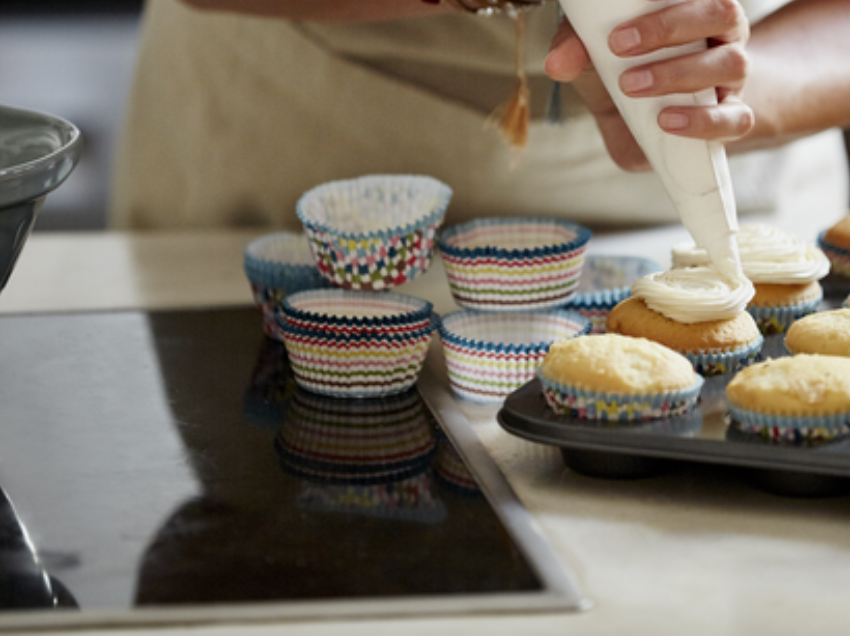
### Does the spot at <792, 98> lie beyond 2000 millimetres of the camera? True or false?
False

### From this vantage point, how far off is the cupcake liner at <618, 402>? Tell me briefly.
The cupcake liner at <618, 402> sits 1001 millimetres from the camera.

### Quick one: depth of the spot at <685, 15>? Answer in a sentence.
The z-distance from the camera to the spot at <685, 15> is 1070 millimetres.

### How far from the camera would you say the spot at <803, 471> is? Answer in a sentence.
In camera coordinates, the spot at <803, 471> has a depth of 977 millimetres.

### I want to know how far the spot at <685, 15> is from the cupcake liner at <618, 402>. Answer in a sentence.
The direct distance between the spot at <685, 15> and the cupcake liner at <618, 402> works out to 189 millimetres.

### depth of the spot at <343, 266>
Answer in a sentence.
The z-distance from the camera to the spot at <343, 266> is 1176 millimetres.

